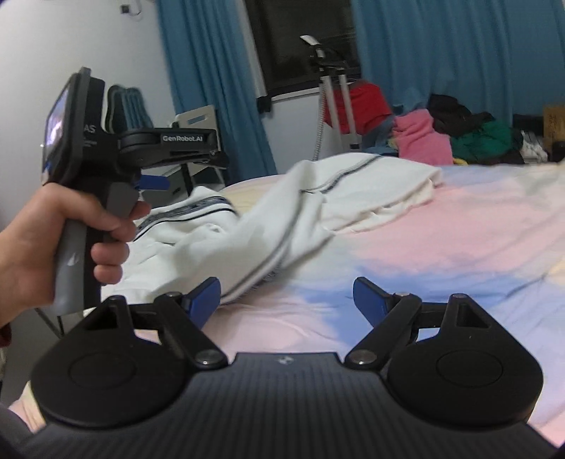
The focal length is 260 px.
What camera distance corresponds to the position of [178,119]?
127.5 cm

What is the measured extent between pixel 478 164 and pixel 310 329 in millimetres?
1104

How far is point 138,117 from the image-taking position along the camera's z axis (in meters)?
1.74

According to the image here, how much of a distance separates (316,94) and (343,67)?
551 mm

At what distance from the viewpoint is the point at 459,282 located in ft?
1.04

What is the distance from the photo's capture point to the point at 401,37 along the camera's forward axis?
117.9cm

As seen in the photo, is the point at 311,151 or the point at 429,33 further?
the point at 311,151

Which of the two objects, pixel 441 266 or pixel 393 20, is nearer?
pixel 441 266

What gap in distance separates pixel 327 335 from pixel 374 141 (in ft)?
4.47

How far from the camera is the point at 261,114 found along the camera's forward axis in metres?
1.94

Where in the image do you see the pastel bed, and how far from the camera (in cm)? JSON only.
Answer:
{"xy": [441, 226], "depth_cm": 42.3}

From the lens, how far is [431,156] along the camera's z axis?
1089 millimetres

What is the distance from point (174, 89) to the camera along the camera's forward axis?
2.01 m

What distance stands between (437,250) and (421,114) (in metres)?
1.21

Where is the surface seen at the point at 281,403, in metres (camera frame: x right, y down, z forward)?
(-0.001, 0.037, 0.045)

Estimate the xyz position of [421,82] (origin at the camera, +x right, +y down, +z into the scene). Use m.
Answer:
(0.813, -0.853, 1.288)

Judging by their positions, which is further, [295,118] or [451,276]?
[295,118]

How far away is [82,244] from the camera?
0.15 meters
